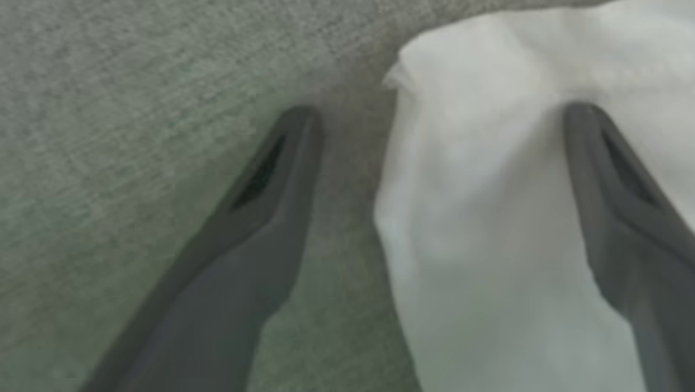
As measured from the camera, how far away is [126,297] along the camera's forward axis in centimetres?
9.8

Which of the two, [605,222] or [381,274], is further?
[381,274]

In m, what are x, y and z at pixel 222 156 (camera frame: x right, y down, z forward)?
(-0.018, -0.006, 0.091)

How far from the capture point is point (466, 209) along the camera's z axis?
91 mm

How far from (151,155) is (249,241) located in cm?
2.5

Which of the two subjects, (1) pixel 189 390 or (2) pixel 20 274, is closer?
(1) pixel 189 390

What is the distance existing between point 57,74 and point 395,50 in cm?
4.8

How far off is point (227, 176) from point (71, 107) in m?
0.024

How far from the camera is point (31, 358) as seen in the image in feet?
0.337

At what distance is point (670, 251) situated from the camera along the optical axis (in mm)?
67

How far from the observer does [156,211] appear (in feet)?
0.308

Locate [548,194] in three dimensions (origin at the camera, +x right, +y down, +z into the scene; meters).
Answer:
(0.030, 0.000, 0.091)

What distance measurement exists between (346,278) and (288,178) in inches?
0.79

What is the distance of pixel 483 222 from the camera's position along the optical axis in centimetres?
9.2

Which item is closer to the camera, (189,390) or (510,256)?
(189,390)

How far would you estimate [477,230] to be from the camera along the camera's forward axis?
0.303 ft

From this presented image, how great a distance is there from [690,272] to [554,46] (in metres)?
0.035

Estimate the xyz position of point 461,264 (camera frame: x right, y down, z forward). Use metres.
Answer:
(0.017, 0.010, 0.094)

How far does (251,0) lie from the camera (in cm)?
8.4

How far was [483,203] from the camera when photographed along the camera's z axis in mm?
91
